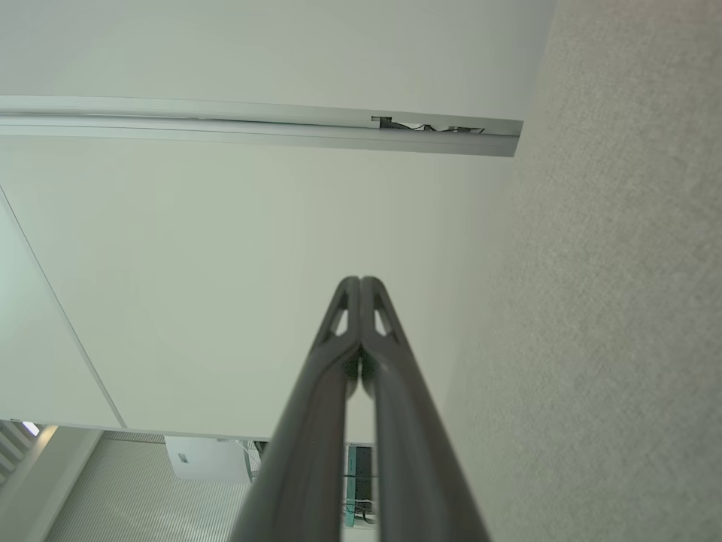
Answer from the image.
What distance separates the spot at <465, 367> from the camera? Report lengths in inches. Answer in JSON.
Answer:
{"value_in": 18.4}
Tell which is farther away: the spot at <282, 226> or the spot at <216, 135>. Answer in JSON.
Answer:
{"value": "spot at <282, 226>"}
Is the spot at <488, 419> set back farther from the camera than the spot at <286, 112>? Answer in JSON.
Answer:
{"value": false}
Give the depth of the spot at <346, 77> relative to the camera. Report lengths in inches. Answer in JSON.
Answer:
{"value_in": 23.3}
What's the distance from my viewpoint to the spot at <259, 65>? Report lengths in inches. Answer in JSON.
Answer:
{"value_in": 23.0}
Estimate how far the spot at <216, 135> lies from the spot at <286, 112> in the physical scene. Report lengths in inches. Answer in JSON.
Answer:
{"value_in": 5.3}
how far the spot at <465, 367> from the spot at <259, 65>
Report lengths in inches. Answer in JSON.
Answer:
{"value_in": 21.6}
